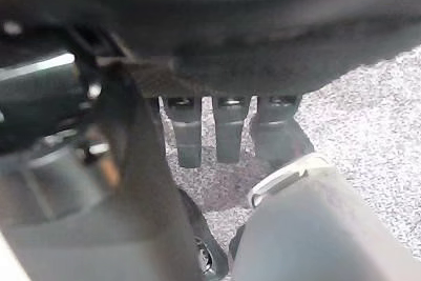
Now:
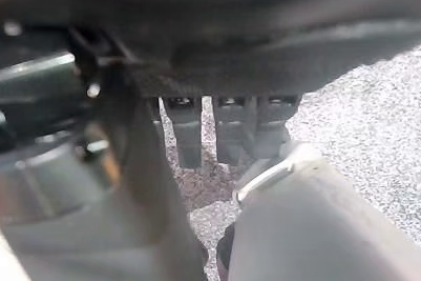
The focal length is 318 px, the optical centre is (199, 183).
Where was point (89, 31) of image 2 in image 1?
on the gripper
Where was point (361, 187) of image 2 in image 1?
[387, 206]
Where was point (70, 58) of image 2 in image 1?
on the gripper
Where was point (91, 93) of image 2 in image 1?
on the gripper
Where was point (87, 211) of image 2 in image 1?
moved
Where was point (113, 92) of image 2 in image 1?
on the gripper
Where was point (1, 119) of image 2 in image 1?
on the gripper
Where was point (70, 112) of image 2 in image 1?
on the gripper
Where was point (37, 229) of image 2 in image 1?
on the gripper
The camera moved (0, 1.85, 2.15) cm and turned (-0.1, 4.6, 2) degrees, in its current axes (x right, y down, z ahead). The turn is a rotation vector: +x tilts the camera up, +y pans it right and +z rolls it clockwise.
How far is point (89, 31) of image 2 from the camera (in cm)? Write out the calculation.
Same point in image 1: it moves with the camera, so can't triangulate
Depth: about 6.0 cm
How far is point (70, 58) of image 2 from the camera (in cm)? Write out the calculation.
Same point in image 1: it moves with the camera, so can't triangulate
Depth: about 5.8 cm
